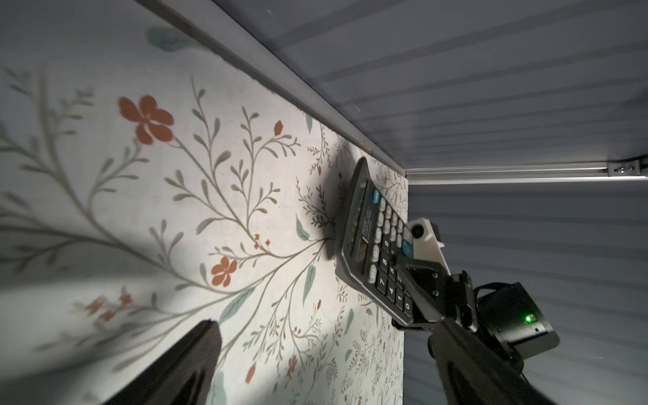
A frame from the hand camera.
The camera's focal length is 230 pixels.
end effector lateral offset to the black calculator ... 53 millimetres right
